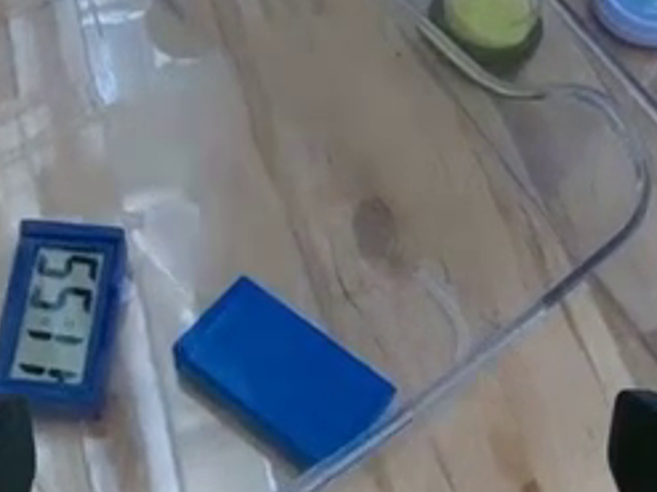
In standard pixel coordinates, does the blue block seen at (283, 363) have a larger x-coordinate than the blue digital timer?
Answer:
yes
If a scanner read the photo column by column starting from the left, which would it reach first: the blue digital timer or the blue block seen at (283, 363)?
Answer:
the blue digital timer
